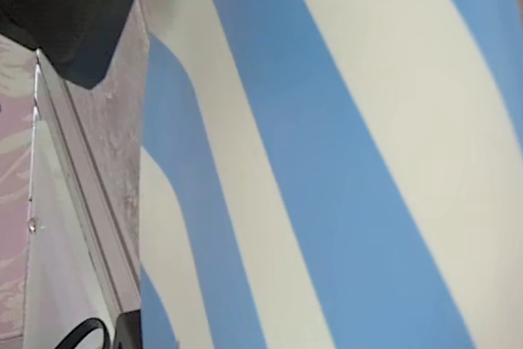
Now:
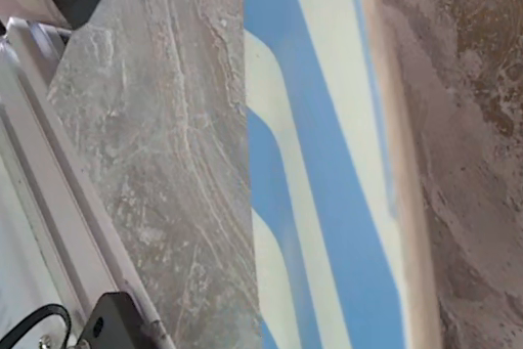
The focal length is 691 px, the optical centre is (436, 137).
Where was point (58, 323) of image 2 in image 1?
[100, 340]
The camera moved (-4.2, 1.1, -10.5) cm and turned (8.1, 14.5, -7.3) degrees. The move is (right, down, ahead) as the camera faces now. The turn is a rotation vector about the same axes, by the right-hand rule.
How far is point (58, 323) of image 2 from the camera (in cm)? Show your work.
In image 1: (100, 340)
Lens distortion: small, but non-square pixels can throw off triangulation
Depth ≈ 36.2 cm
